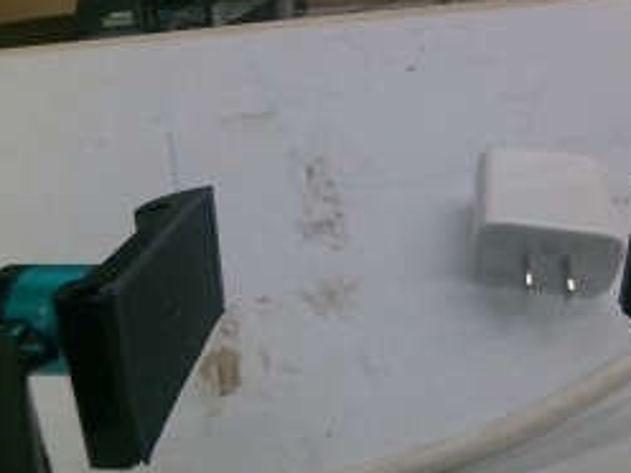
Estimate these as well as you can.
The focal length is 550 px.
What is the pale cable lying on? A stained white surface
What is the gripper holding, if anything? Nothing
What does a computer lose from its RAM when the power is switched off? The data stored in it
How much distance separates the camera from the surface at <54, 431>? About 15.4 centimeters from the camera.
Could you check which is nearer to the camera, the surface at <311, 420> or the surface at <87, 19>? I'd say the surface at <311, 420>.
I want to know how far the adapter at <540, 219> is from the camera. The adapter at <540, 219> sits about 16.9 centimeters away.
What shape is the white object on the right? A block with rounded edges
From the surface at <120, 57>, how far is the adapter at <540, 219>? Around 29.5 centimeters.
